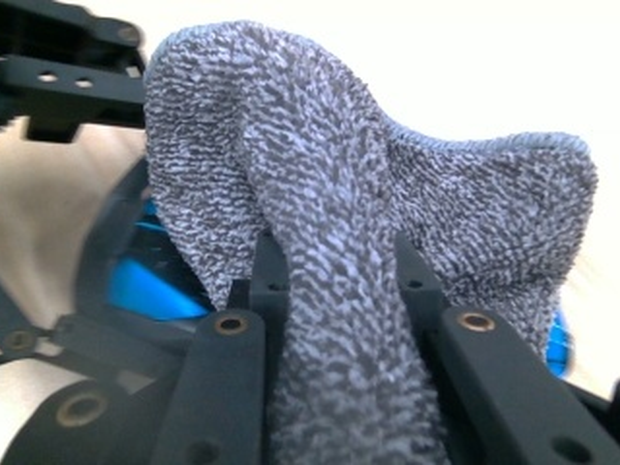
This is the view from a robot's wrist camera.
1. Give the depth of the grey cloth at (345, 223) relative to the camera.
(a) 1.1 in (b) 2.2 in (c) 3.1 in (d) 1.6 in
c
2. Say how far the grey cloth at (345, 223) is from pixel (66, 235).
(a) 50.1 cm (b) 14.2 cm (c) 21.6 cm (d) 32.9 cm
b
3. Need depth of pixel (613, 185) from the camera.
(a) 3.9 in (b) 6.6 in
b
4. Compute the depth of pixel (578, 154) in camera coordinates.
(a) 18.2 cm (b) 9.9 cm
b
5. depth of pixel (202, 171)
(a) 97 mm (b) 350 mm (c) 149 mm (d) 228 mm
a
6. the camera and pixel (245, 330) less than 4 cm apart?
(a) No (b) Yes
a
